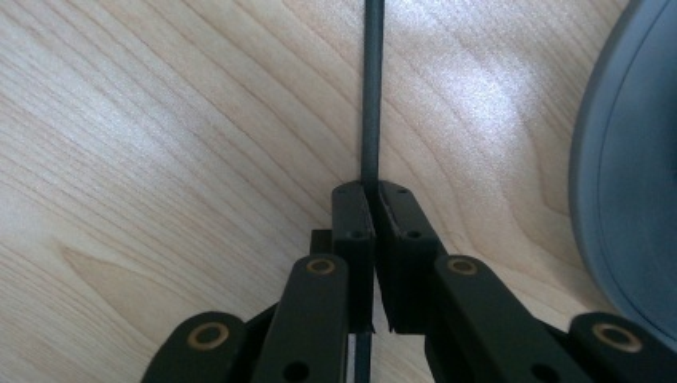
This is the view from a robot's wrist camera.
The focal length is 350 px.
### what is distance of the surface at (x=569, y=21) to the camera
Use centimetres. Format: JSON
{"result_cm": 9}

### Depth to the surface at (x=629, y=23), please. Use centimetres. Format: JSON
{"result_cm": 9}

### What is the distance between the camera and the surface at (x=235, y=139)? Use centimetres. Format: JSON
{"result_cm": 10}

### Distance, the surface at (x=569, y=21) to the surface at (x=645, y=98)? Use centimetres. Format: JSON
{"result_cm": 3}

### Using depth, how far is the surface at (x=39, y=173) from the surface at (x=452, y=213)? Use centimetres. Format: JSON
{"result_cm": 13}

